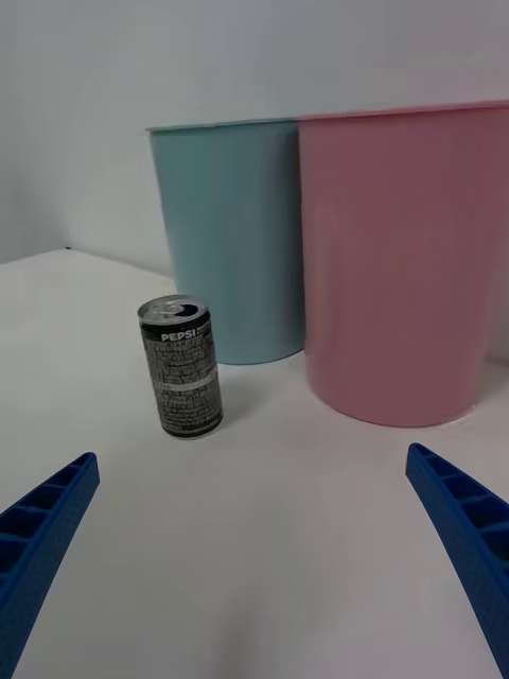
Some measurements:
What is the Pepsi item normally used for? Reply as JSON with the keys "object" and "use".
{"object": "drink can", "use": "holding a soft drink"}
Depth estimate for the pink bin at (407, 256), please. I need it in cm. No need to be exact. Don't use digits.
Twenty-six centimetres.
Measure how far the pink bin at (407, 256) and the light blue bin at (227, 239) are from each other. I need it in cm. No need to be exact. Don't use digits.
Sixteen centimetres.
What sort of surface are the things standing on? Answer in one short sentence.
They are standing on a plain white surface.
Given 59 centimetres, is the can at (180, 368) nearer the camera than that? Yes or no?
Yes.
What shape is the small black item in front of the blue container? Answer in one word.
Cylindrical
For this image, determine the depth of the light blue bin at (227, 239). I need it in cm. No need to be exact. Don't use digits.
Thirty-seven centimetres.
